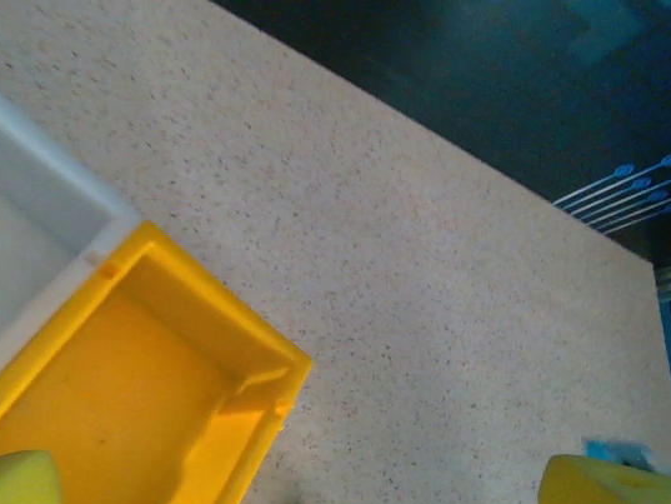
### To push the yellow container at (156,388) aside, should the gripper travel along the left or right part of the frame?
Left.

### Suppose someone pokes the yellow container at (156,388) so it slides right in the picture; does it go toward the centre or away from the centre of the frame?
Toward the centre.

